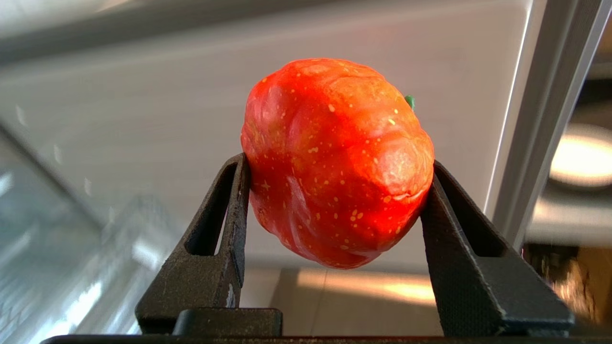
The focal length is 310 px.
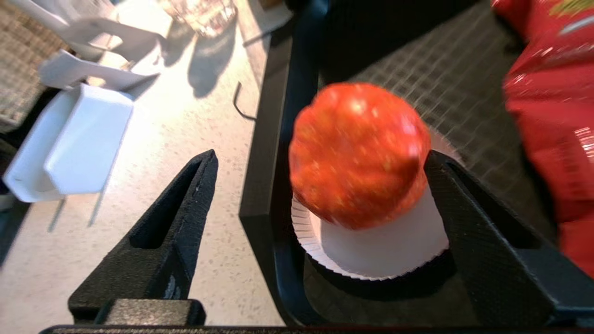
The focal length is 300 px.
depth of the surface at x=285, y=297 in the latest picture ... 19.8 centimetres
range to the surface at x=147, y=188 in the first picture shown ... 36.7 centimetres
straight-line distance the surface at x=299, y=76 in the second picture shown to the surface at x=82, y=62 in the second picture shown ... 33.3 centimetres
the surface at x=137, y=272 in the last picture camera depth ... 6.9 centimetres
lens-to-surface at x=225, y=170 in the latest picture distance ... 29.1 centimetres
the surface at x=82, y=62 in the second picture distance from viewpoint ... 39.6 centimetres
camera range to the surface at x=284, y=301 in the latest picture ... 19.7 centimetres
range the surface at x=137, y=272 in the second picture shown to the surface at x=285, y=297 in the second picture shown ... 14.6 centimetres
